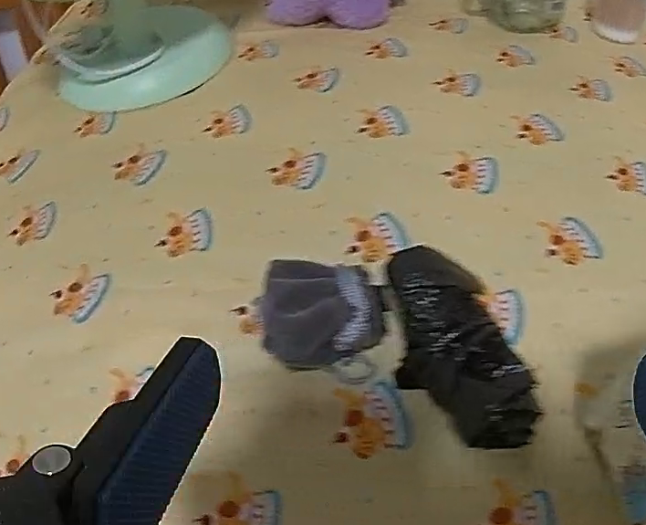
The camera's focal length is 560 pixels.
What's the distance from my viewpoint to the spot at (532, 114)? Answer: 40.1 centimeters.
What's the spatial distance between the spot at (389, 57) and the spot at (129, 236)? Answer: 27.2 centimeters.
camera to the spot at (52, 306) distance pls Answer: 30.6 centimeters.
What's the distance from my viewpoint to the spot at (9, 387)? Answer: 27.0 centimeters.
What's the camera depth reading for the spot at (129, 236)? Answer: 34.1 centimeters.
